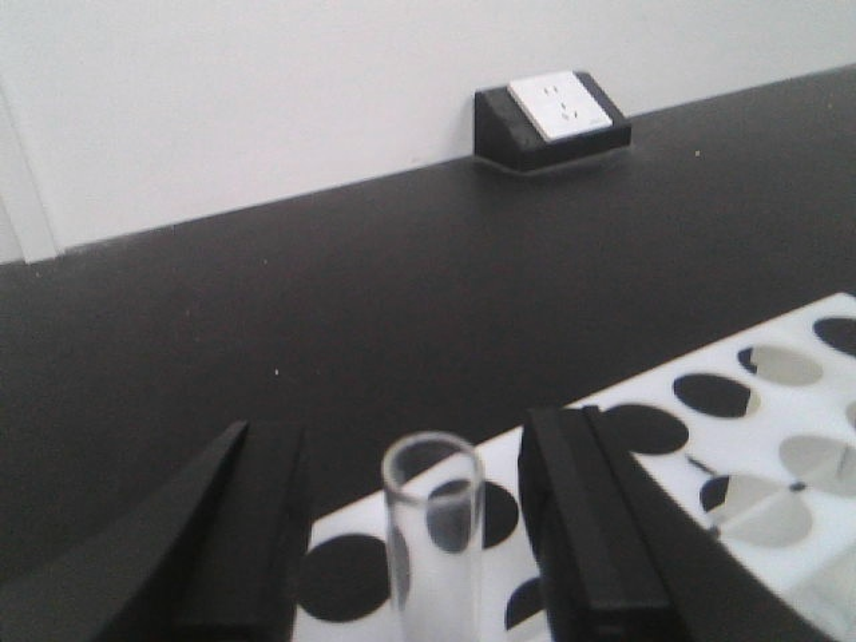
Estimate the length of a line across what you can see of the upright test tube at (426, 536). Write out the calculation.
True size ≈ 1.5 cm
Endpoints: (387, 536), (483, 536)
Size in the image = 483 - 387 = 96 px
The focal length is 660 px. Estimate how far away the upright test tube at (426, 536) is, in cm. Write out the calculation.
Depth = focal length * true size / size in the image = 660 * 1.5 / 96 = 10.3 cm
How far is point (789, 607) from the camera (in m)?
0.068
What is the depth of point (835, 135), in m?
0.718
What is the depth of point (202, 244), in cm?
54.9
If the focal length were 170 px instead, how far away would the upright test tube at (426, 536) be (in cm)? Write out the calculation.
Depth = focal length * true size / size in the image = 170 * 1.5 / 96 = 2.7 cm
